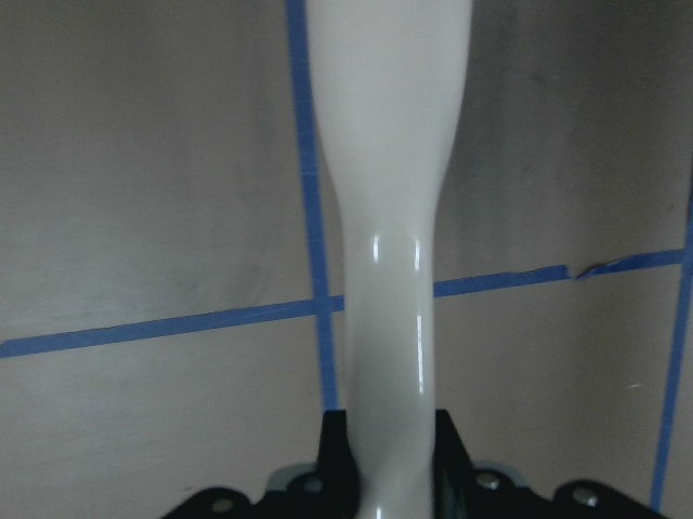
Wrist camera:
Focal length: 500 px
[request] distance camera the spot at (x=90, y=502)
[reply] 11.5 inches
[request] distance camera the spot at (x=413, y=226)
[reply] 5.0 inches
[request] distance camera the spot at (x=344, y=42)
[reply] 4.7 inches
[request] distance camera the spot at (x=222, y=199)
[reply] 10.0 inches
[request] distance camera the spot at (x=357, y=250)
[reply] 5.1 inches
[request] distance camera the spot at (x=225, y=304)
[reply] 10.6 inches
[request] How far does the spot at (x=42, y=501) lie from the point of view of this shot?
[reply] 11.3 inches
[request] The spot at (x=42, y=501) is how far from the spot at (x=225, y=304)?
[reply] 6.3 inches
